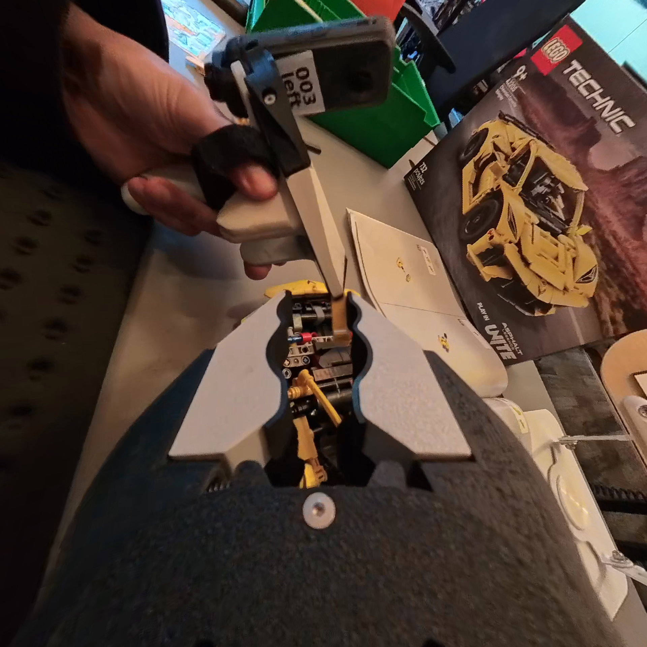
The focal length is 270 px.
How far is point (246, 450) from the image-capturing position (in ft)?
0.214

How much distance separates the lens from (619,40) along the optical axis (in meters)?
2.994

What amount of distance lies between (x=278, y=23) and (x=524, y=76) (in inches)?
13.04

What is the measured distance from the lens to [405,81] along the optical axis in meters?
0.521

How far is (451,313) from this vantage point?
15.36 inches

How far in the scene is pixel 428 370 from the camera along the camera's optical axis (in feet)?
0.281

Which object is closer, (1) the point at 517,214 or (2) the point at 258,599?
(2) the point at 258,599

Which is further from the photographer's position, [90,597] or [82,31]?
[82,31]

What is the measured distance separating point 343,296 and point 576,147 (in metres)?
0.404

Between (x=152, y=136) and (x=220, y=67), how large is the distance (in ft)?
0.245

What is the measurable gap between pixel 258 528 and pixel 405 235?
443 millimetres

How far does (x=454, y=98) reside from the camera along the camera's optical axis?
965mm

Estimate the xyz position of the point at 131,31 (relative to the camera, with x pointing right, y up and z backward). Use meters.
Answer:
(-0.123, 0.187, -0.174)

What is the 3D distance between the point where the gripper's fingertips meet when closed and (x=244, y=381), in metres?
0.081

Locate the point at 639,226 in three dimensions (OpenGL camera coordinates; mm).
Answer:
(341, 105, -293)

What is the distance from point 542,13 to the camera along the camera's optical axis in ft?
2.787

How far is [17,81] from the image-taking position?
0.441 ft

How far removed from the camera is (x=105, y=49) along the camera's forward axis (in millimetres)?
138

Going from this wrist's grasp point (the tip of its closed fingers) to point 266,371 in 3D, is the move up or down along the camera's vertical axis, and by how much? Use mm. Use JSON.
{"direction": "down", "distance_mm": 30}

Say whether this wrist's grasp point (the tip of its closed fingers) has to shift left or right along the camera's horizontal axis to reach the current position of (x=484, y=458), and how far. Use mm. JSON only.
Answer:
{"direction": "right", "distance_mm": 37}

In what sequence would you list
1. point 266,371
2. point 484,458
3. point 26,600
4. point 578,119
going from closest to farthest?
point 484,458, point 266,371, point 26,600, point 578,119

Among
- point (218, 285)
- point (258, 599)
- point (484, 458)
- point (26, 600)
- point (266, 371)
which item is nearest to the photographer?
point (258, 599)

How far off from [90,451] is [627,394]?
0.444 meters

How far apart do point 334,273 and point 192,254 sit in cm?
14.3

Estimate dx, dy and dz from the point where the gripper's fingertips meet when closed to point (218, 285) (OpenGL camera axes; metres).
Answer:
(-0.085, 0.016, -0.070)

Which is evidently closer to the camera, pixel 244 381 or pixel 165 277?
pixel 244 381

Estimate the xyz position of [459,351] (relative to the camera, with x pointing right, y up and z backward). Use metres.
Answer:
(0.161, -0.033, -0.321)
